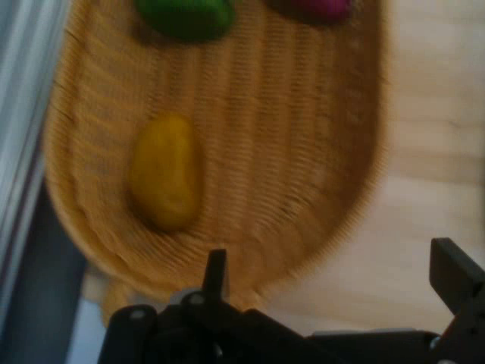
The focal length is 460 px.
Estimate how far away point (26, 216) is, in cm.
43.4
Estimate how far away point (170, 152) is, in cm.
37.9
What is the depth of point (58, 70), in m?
0.382
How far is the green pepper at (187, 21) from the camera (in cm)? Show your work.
Real span ≈ 7.9 cm
Edges: (145, 21), (232, 21)
Apparent span = 232 - 145 = 87 px
Distance = focal length · real span / apparent span = 460 · 7.9 / 87 = 41.8 cm
